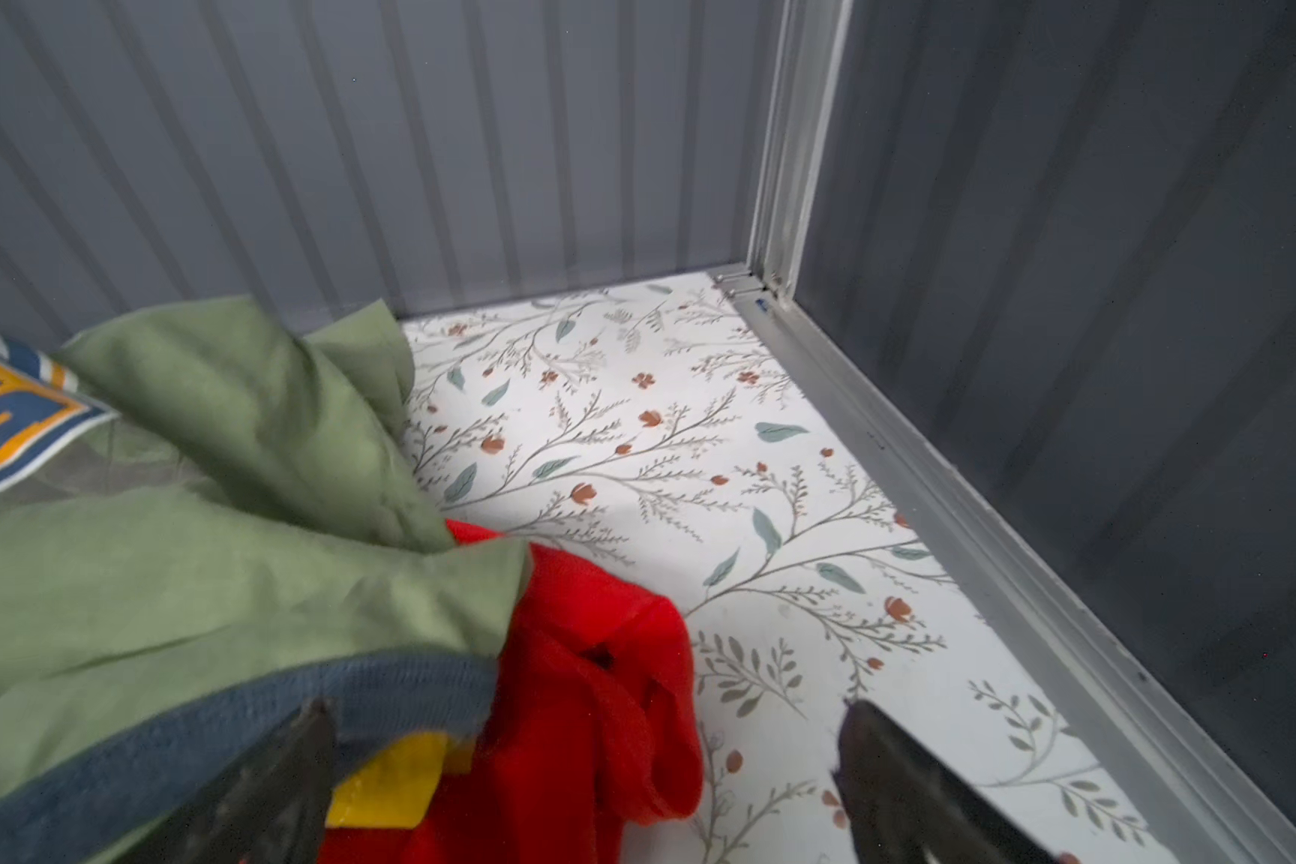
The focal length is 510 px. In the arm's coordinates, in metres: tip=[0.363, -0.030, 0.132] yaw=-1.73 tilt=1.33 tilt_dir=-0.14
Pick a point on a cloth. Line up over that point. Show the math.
Cloth: at (587, 751)
Where the gripper would land: (600, 852)
Offset right in the image ≈ -0.004 m
Offset up in the image ≈ 0.024 m
Image right, in the arm's axes = (cos(yaw), sin(yaw)) = (cos(-1.73), sin(-1.73)) = (-0.159, -0.987)
Image up, in the arm's axes = (-sin(yaw), cos(yaw)) = (0.987, -0.159)
Move = offset right × image right + offset up × image up = -0.004 × (-0.159, -0.987) + 0.024 × (0.987, -0.159) = (0.024, 0.000) m
Target = tip + move = (0.363, -0.030) + (0.024, 0.000) = (0.387, -0.030) m
Length of the move = √(0.024² + 0.000²) = 0.024 m
Lined up before moving (within 0.02 m)? 0.024 ≥ 0.02, so no
